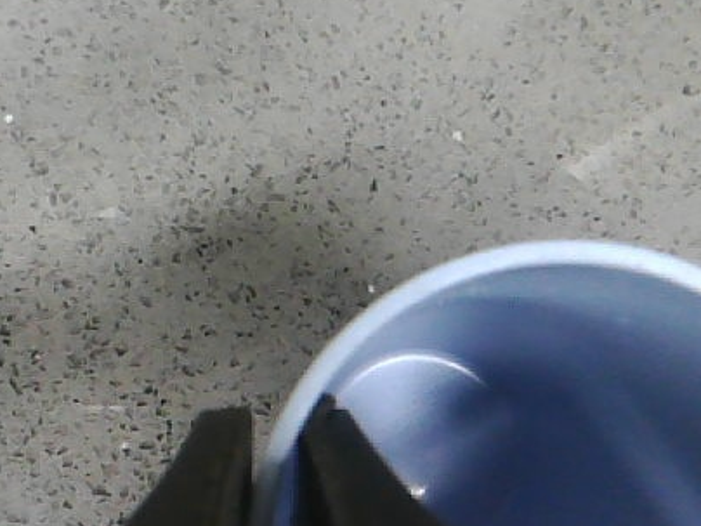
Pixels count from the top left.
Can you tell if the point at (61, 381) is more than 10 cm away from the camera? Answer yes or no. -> Yes
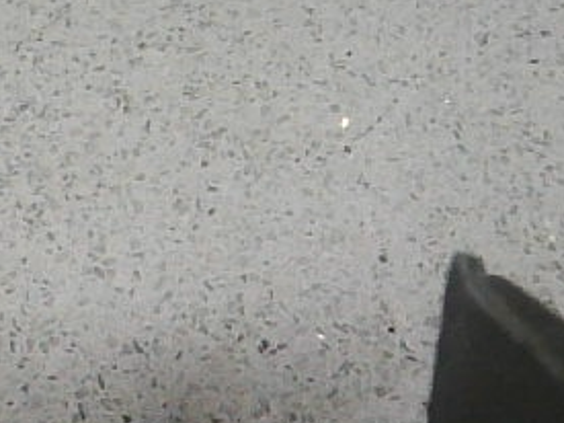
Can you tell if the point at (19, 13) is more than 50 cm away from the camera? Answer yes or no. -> No
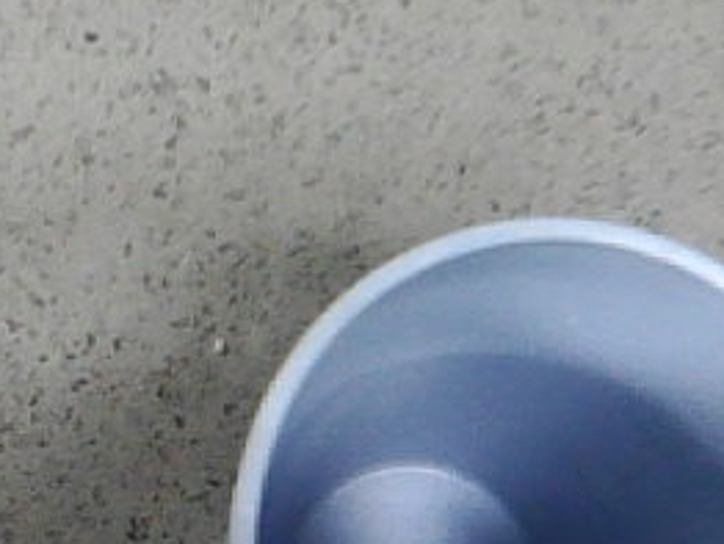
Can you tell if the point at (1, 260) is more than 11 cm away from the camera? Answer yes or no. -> Yes
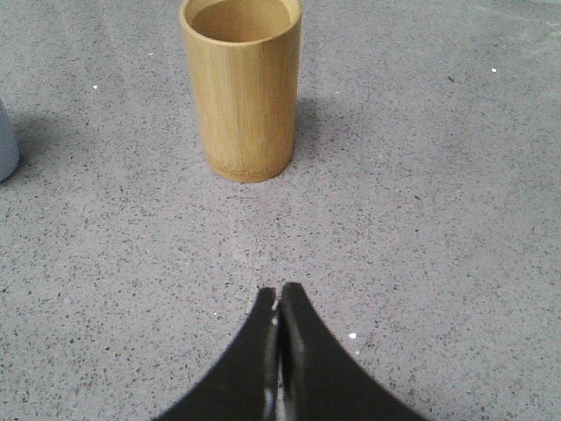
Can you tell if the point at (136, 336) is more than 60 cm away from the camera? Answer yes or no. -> No
